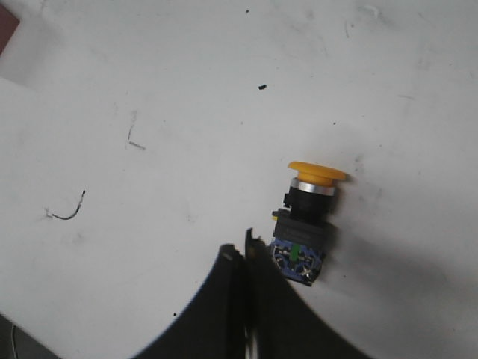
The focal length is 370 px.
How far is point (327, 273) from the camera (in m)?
0.261
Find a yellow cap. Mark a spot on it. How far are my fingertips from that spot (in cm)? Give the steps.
Where the fingertips would meet: pixel (246, 271), depth ~ 11.7 cm
Yellow cap: pixel (317, 175), depth ~ 24.0 cm
Ahead = object depth - fingertip depth = 24.0 - 11.7 = 12.3 cm
Right of the fingertips ~ 5.0 cm
Down from the fingertips ~ -2.9 cm
Straight-line distance = sqrt(ahead**2 + right**2 + down**2) = sqrt(12.3**2 + 5.0**2 + (-2.9)**2) = 13.6 cm
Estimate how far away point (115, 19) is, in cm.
32.3
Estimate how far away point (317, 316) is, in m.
0.075
